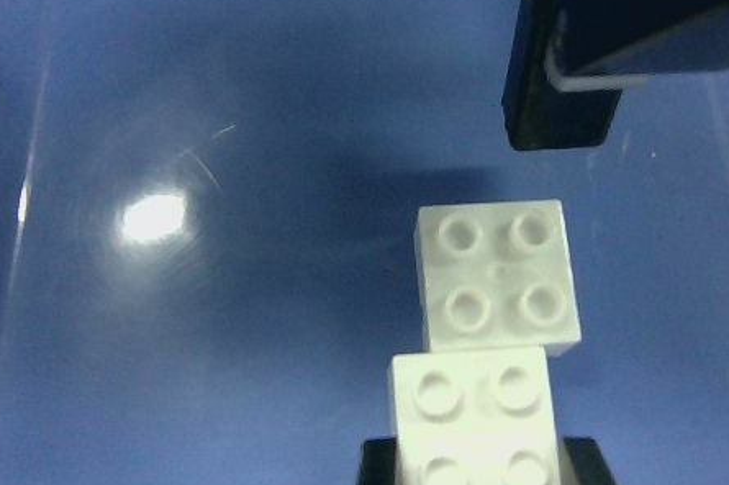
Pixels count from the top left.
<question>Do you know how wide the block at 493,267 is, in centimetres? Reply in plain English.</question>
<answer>To grasp the block at 493,267, the gripper must open about 3.2 cm.</answer>
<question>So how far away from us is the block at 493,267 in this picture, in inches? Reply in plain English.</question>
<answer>Looking through the camera, the block at 493,267 is about 6.4 in away.</answer>
